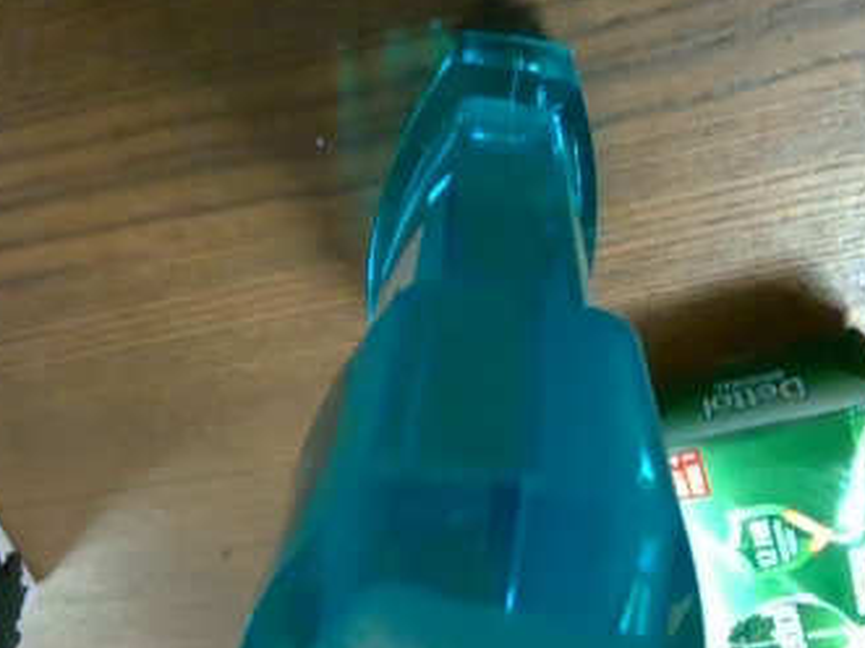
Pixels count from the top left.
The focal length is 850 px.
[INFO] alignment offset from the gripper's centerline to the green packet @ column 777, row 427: 2.9 inches right, 1.2 inches down
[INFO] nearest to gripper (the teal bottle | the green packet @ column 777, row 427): The teal bottle
